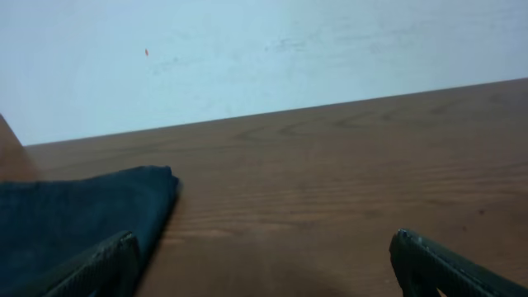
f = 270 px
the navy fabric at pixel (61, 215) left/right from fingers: 10.3 inches left
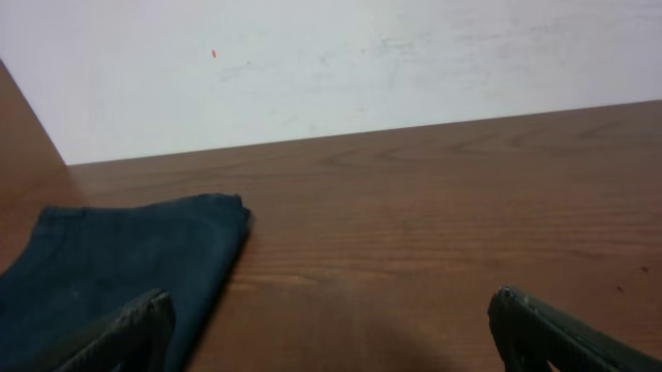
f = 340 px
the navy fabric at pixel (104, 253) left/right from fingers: 9.5 inches left
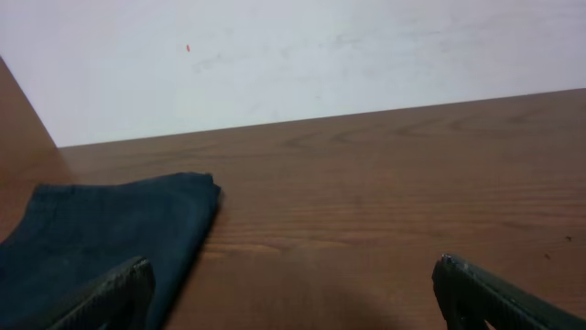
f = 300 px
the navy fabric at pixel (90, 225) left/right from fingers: 9.6 inches left
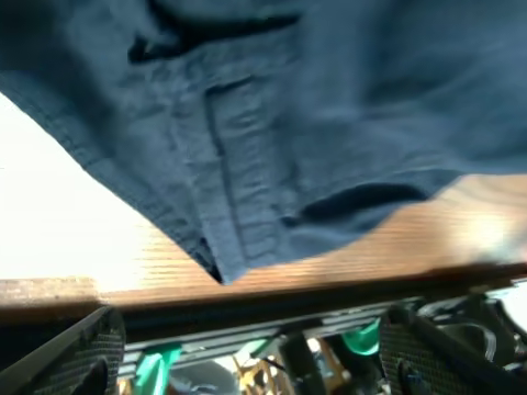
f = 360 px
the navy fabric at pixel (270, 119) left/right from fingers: 0.3 inches right
